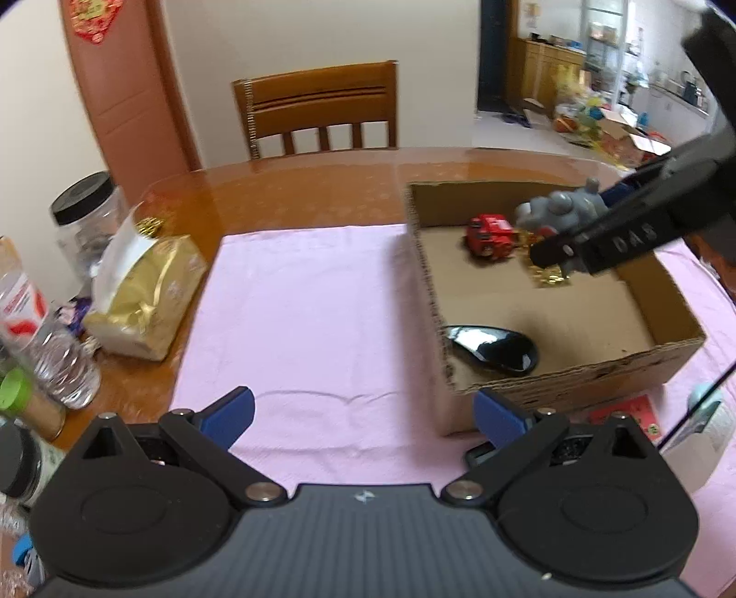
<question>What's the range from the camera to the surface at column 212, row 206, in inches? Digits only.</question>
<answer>18.7</answer>
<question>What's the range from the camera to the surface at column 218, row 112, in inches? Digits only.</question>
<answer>67.7</answer>
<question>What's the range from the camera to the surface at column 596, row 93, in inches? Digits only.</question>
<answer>98.1</answer>
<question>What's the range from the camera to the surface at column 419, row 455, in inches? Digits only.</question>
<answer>9.1</answer>
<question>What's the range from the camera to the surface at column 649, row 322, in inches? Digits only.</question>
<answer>10.3</answer>
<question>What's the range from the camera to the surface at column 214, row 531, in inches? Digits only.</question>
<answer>1.8</answer>
